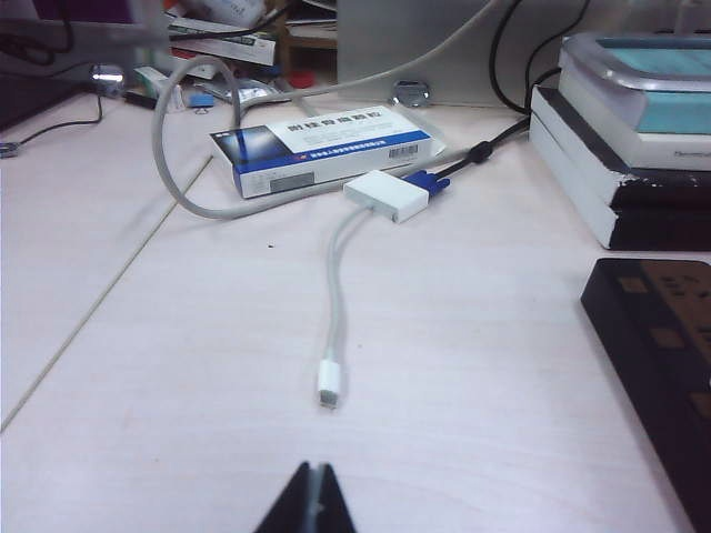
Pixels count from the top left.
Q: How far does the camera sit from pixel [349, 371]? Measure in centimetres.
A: ~27 cm
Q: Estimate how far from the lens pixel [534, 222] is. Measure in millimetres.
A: ~401 mm
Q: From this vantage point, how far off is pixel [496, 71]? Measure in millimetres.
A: ~585 mm
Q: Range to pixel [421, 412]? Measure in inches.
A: ~10 in
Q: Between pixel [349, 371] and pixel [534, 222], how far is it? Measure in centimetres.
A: ~21 cm
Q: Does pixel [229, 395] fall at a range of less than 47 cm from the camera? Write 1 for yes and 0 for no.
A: 1
